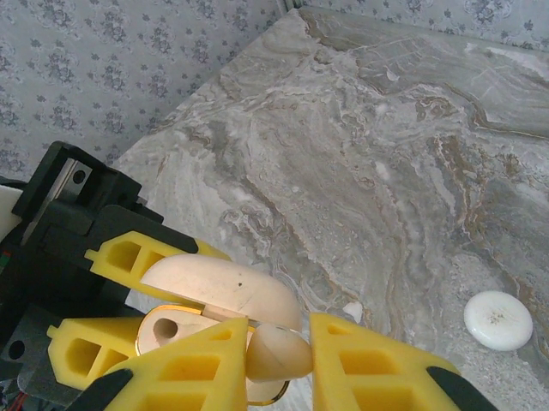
> Are the camera and point <208, 330> more than 12 cm apart? Reply YES or NO.
NO
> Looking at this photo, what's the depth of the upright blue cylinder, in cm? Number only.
Upright blue cylinder not visible
> need distance point <444, 189> to point <365, 20>
(Unit: cm) Number only.
39.4
> At which pixel can you see a flat white disc, and how far away, in cm?
<498, 320>, 27.8 cm
